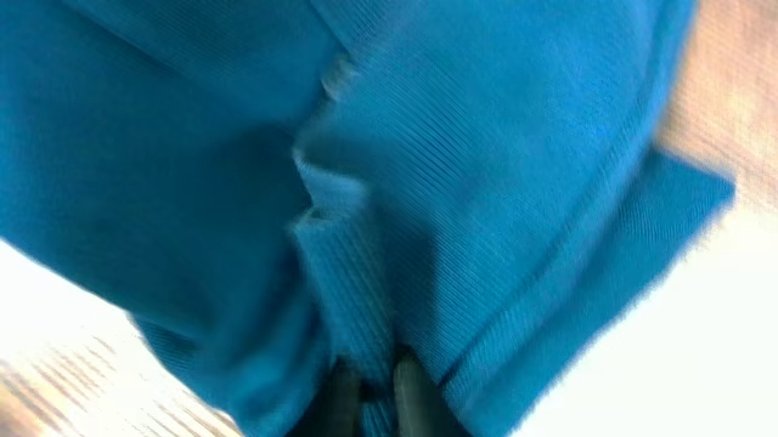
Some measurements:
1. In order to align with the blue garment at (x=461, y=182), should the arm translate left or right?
Confirmed: right.
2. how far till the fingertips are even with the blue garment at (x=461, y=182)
That'd be 7.4 cm.
